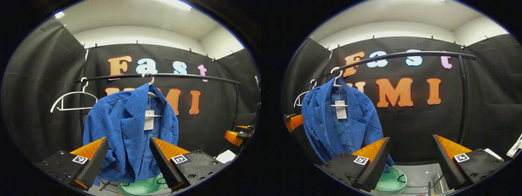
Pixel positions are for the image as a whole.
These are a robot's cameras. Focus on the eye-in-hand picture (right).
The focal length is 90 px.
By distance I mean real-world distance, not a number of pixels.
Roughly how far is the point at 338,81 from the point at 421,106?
775 millimetres

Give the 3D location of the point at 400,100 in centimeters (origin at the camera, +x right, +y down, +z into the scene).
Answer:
(9.3, 2.9, 86.8)

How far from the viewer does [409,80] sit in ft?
2.80

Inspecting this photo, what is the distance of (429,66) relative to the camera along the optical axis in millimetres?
823

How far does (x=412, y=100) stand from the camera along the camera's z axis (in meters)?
0.86

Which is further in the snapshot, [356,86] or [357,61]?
[356,86]

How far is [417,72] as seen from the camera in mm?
842

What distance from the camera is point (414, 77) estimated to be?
2.781 ft

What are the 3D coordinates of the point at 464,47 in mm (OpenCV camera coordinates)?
(936, -820, 676)

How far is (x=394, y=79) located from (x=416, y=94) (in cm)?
28.6

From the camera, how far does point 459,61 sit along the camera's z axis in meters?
0.17

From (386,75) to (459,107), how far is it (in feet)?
3.08

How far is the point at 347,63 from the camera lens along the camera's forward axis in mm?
921

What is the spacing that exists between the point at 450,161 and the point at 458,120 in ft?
3.54

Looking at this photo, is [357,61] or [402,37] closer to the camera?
[357,61]

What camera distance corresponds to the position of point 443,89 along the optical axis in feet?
2.65
